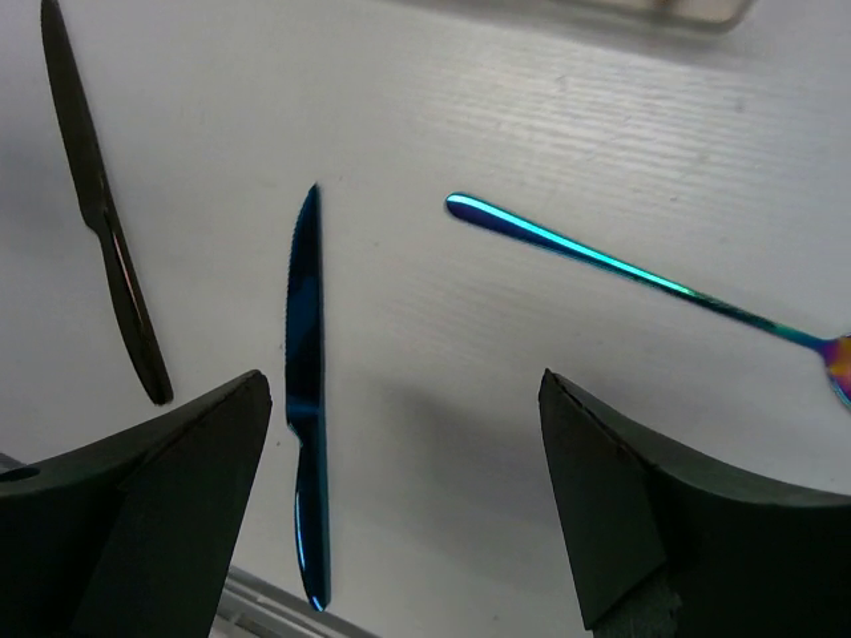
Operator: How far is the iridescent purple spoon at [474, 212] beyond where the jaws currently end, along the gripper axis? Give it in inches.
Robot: 3.7
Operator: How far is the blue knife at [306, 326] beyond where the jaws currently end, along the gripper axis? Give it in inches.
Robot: 3.0
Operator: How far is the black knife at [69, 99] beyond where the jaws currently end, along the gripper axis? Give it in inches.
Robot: 6.8
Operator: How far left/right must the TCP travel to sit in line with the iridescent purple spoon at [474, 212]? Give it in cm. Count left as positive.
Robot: -2.6
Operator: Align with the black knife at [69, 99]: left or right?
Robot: left
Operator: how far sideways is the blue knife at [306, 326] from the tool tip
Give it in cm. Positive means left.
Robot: 5.1
